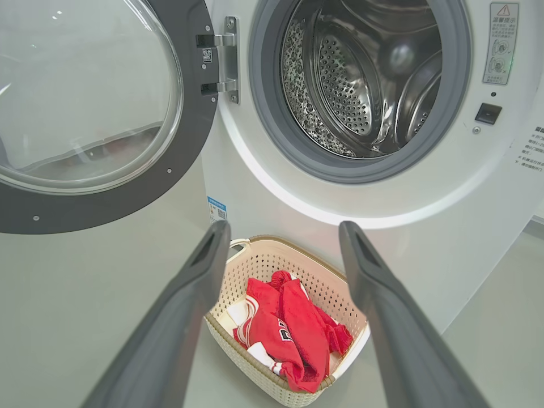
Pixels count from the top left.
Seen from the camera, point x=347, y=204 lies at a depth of 18 in.
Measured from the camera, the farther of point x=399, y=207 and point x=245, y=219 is point x=245, y=219.
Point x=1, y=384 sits 17 in from the camera.
